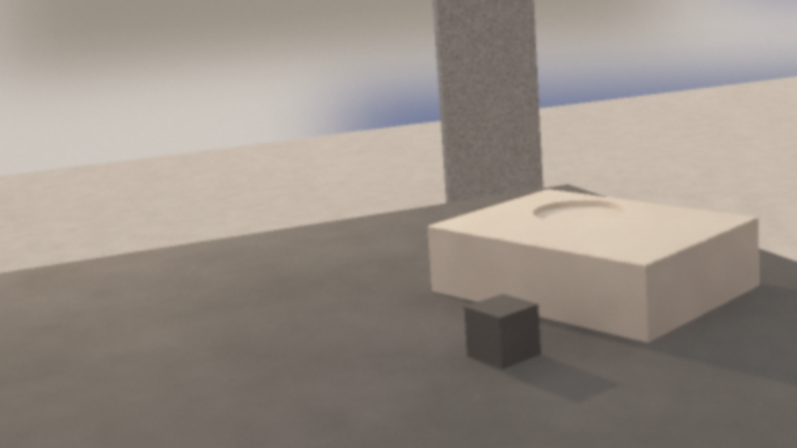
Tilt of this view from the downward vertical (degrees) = 76
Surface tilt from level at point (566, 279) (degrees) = 90
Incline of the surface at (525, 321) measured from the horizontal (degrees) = 90
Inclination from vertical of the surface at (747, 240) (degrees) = 0
